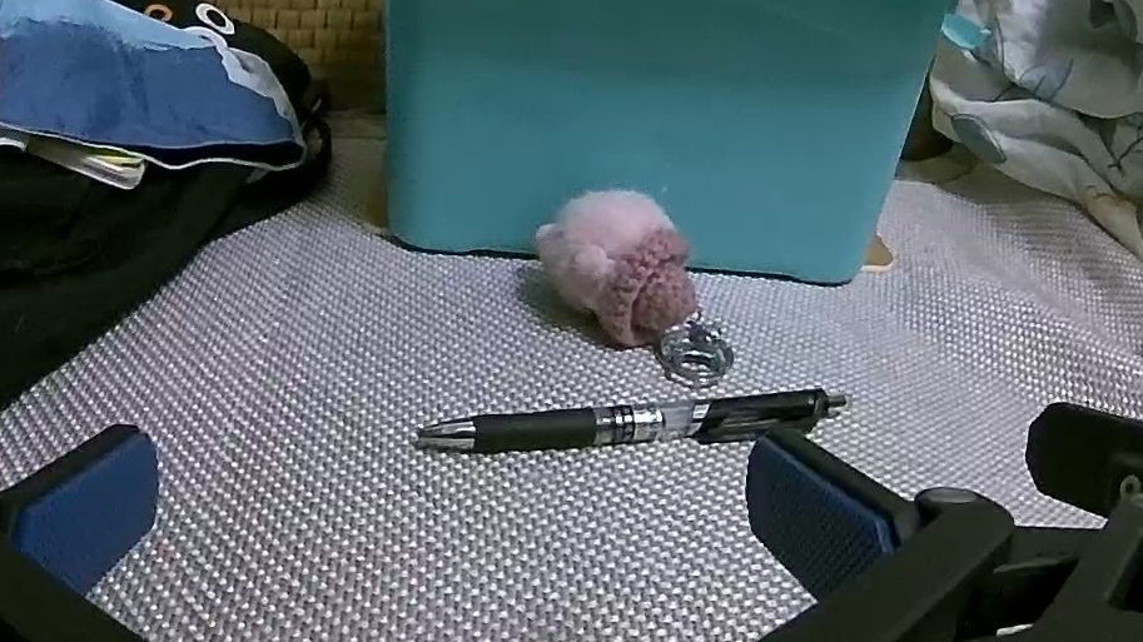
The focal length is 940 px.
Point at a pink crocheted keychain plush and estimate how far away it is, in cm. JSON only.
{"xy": [615, 267], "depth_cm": 32.5}
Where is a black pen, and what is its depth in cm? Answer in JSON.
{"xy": [632, 419], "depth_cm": 27.9}
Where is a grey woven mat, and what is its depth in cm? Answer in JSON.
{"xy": [337, 558], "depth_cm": 22.9}
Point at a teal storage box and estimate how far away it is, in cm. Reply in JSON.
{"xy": [652, 70], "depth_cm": 35.2}
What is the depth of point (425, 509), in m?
0.25
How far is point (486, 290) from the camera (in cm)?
37.1
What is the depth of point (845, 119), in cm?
35.6
